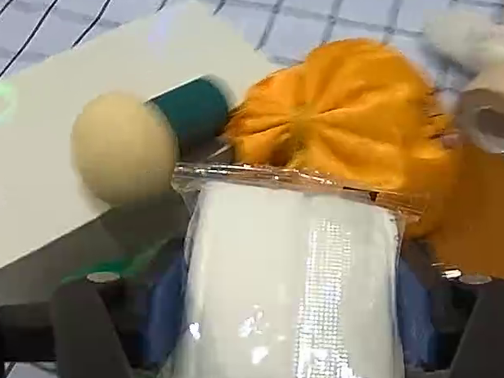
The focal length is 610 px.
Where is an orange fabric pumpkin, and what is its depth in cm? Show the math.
Pixel: (344, 120)
Opposite edges: (257, 84), (453, 149)
Size in pixels = √((453 - 257)² + (149 - 84)²) = 206 px
Real size ≈ 7.5 cm
Depth = focal length × real size / size in pixels = 610 × 7.5 / 206 = 22.2 cm
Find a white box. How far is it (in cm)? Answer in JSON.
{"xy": [51, 152], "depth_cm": 21.5}
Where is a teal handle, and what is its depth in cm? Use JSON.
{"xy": [123, 145], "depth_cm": 18.0}
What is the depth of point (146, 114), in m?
0.186
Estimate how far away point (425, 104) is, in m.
0.218
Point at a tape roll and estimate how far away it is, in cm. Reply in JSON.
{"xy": [503, 107], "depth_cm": 26.0}
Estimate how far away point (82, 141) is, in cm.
18.2
